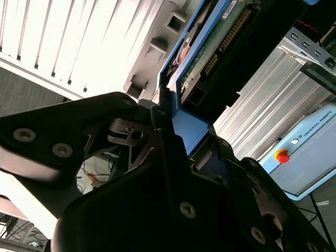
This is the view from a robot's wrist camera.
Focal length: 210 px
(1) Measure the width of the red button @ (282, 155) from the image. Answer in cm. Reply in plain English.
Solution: Probably around 3 cm.
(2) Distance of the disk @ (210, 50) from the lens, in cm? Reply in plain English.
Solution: 12 cm.
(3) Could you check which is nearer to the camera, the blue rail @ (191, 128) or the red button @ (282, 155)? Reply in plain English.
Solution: Pretty sure it's the blue rail.
